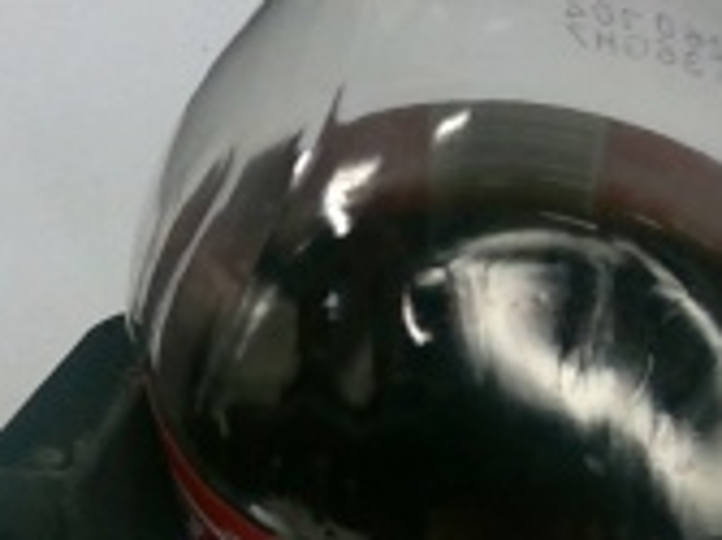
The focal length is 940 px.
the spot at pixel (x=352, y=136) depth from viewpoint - 67 mm
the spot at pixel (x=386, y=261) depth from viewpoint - 66 mm
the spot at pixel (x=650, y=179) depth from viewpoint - 65 mm
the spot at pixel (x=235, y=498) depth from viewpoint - 69 mm
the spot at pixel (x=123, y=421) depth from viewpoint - 80 mm
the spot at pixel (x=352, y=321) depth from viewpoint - 66 mm
